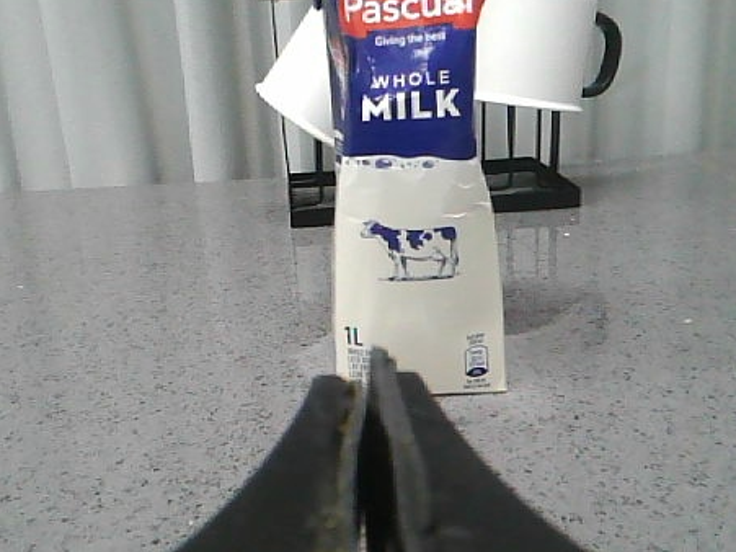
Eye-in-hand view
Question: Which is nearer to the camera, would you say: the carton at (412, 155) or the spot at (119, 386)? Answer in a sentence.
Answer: Of the two, the carton at (412, 155) and the spot at (119, 386), the one nearest the camera is the carton at (412, 155).

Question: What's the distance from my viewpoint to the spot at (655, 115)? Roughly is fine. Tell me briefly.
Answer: The scene depth at the spot at (655, 115) is 787 mm.

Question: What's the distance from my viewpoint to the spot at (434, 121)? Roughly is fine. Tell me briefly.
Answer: The depth of the spot at (434, 121) is 295 mm.

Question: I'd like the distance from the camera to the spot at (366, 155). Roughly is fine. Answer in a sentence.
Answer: The distance from the camera to the spot at (366, 155) is 302 mm.

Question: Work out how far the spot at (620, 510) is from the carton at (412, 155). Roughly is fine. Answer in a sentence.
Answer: Between the spot at (620, 510) and the carton at (412, 155), the distance is 143 mm.

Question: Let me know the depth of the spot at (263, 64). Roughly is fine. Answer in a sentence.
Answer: Seen from the camera, the spot at (263, 64) lies at a depth of 751 mm.

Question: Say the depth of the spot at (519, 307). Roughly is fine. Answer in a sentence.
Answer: From where the picture was taken, the spot at (519, 307) is about 442 mm away.

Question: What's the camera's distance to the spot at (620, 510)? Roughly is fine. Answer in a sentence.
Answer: From the viewpoint of this photo, the spot at (620, 510) is 274 mm away.

